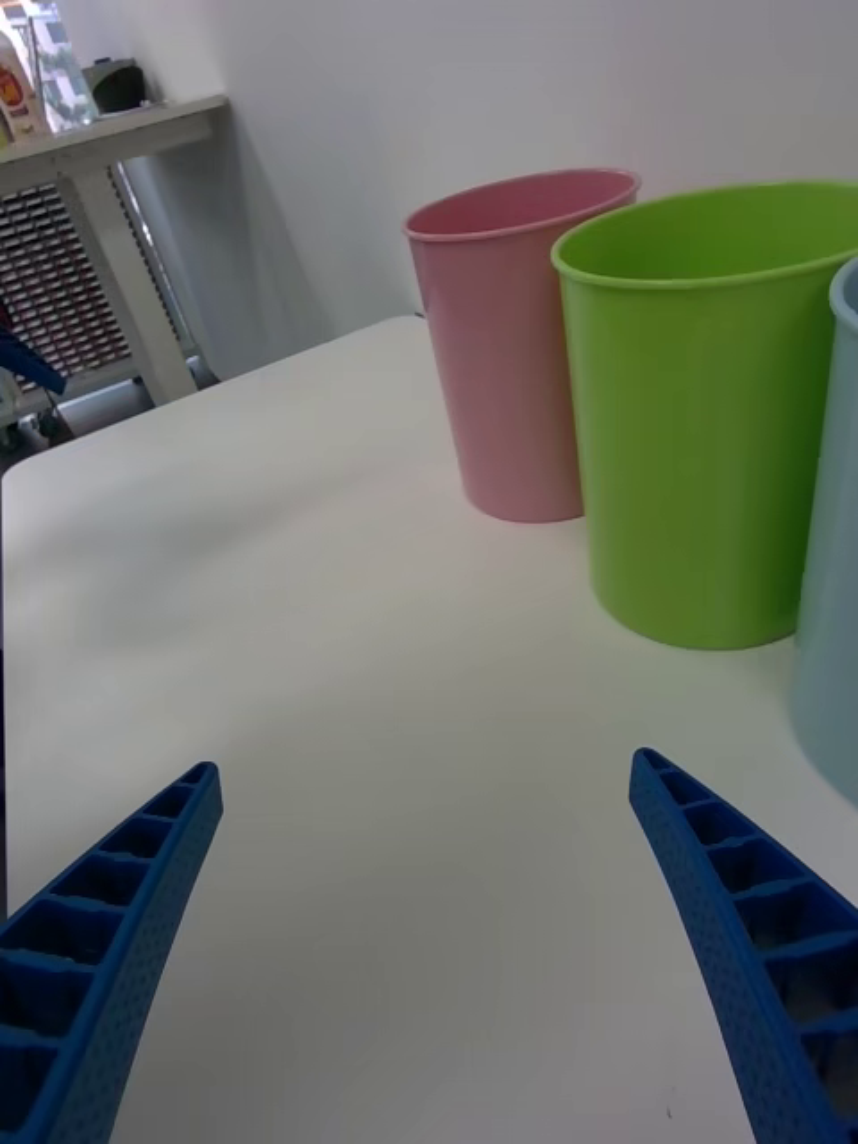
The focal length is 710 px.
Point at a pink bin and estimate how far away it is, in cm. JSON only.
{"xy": [519, 342], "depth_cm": 46.2}
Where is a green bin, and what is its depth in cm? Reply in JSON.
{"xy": [706, 413], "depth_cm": 33.2}
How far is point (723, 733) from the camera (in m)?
0.38
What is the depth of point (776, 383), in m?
0.32
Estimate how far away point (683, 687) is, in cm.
40.7
